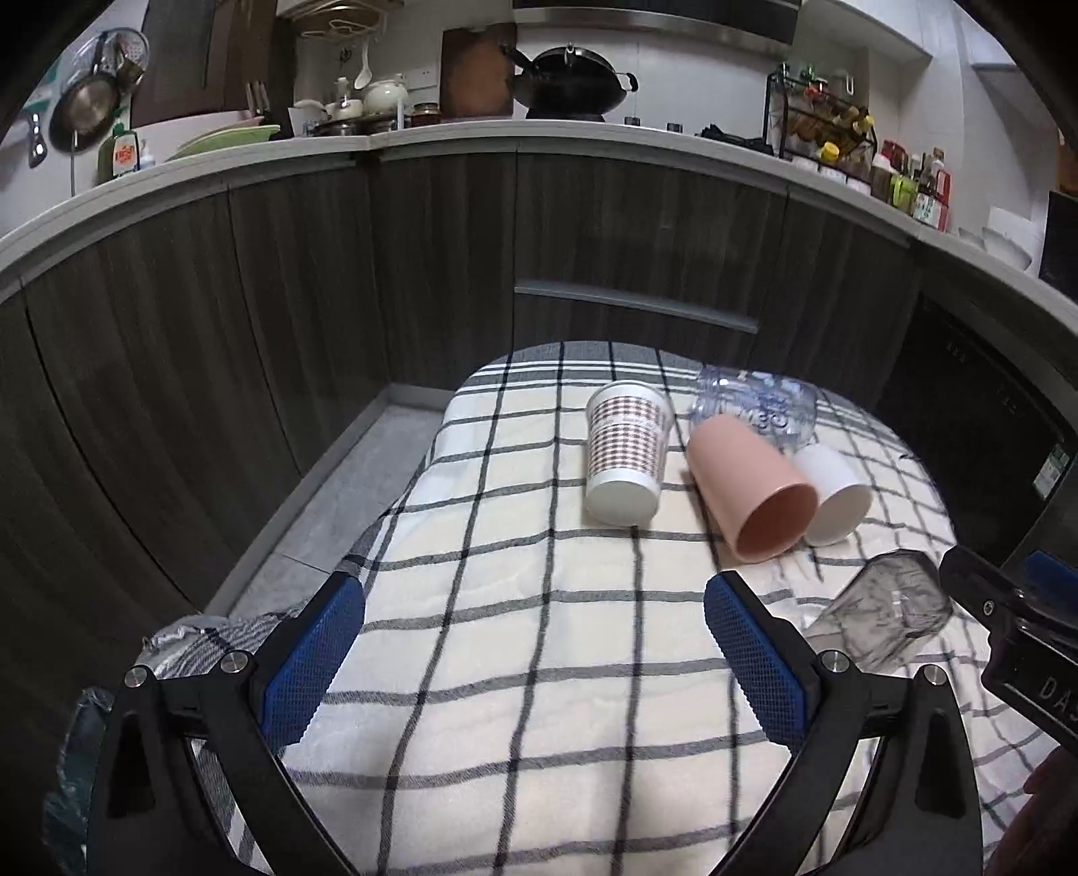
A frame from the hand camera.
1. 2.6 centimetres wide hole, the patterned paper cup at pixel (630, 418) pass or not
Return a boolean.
false
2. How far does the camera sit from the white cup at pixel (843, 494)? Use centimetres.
24.2 centimetres
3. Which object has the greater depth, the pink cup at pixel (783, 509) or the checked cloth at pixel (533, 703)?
the pink cup
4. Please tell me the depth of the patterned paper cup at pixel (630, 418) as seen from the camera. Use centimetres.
29.0 centimetres
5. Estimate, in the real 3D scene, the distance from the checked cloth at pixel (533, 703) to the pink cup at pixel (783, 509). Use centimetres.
21.8 centimetres
